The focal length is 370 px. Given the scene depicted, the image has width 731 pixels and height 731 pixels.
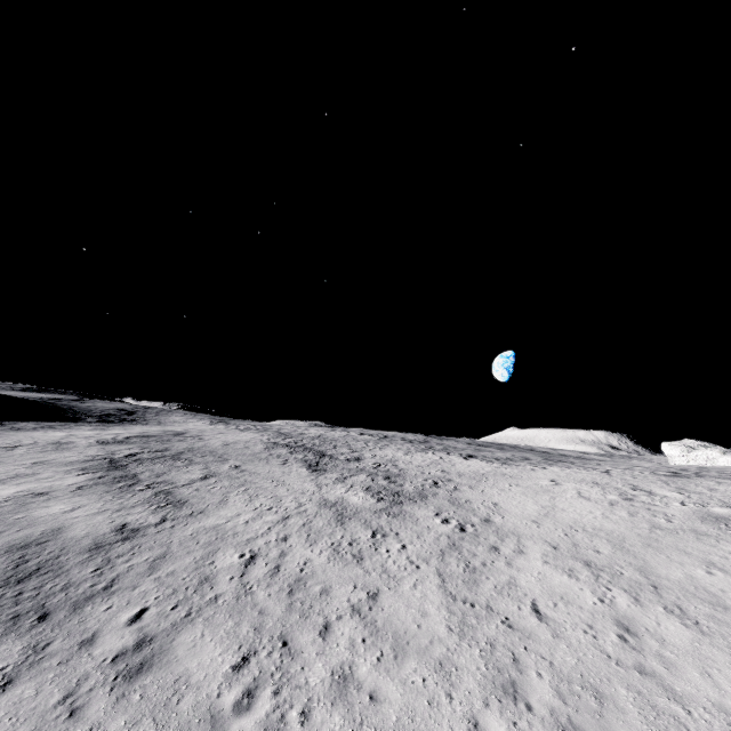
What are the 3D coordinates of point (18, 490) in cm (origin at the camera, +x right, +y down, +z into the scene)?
(-1846, 666, 1947)

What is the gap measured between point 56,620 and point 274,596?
565cm

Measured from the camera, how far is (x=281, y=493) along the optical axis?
70.6 ft

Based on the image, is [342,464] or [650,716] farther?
[342,464]

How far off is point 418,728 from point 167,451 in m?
32.0

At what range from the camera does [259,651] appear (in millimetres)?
8820

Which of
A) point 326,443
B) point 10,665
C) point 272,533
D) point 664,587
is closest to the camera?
point 10,665

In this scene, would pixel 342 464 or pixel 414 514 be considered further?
pixel 342 464

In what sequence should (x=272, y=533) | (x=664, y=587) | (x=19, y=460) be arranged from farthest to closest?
(x=19, y=460) → (x=272, y=533) → (x=664, y=587)

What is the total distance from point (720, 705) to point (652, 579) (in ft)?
16.2

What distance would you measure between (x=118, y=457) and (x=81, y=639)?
76.4 feet

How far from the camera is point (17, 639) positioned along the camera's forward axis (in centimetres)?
907

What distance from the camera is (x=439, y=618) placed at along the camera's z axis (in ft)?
32.8

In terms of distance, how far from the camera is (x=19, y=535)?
47.6 feet

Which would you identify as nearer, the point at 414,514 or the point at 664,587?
the point at 664,587

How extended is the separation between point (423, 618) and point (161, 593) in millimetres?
7865

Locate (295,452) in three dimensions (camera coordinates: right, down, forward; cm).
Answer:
(-715, 890, 3722)

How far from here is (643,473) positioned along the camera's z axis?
28578 millimetres

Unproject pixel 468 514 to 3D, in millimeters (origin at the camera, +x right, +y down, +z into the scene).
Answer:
(5144, 7417, 18188)

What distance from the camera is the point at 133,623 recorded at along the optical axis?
976cm

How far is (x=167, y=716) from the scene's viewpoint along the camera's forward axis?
23.3ft

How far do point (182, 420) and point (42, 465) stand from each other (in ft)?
191

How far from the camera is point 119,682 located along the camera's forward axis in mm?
7875
